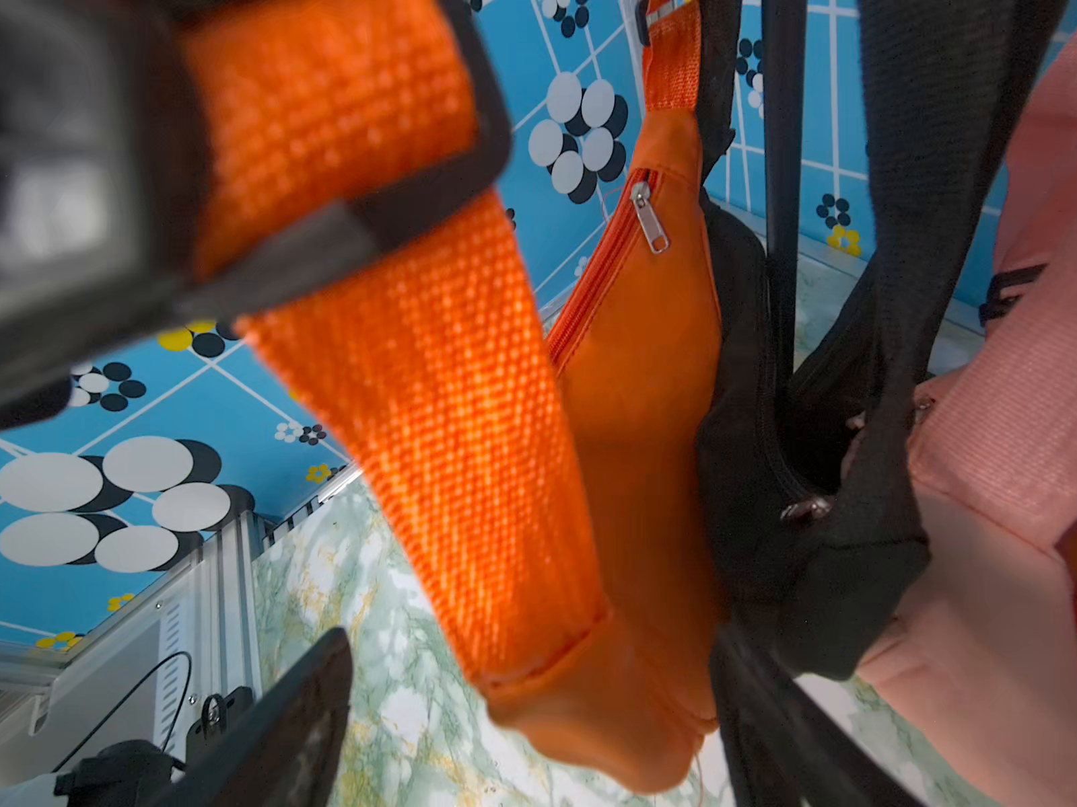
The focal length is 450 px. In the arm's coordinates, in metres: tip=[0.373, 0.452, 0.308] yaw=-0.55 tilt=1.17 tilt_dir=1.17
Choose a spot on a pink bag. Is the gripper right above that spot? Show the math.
Pink bag: at (1022, 444)
Spot straight below the gripper: (664, 747)
Gap right in the image ≈ 0.130 m
Gap up in the image ≈ 0.049 m
Image right, in the arm's axes = (cos(yaw), sin(yaw)) = (cos(-0.55), sin(-0.55)) = (0.853, -0.523)
Image up, in the arm's axes = (-sin(yaw), cos(yaw)) = (0.523, 0.853)
Move = gap right * image right + gap up * image up = 0.130 * (0.853, -0.523) + 0.049 * (0.523, 0.853) = (0.137, -0.026) m
New position = tip + move = (0.373, 0.452) + (0.137, -0.026) = (0.510, 0.426) m
Distance to move = sqrt(0.137^2 + (-0.026)^2) = 0.139 m
Lined up (within 0.02 m)? 0.139 >= 0.02, so no
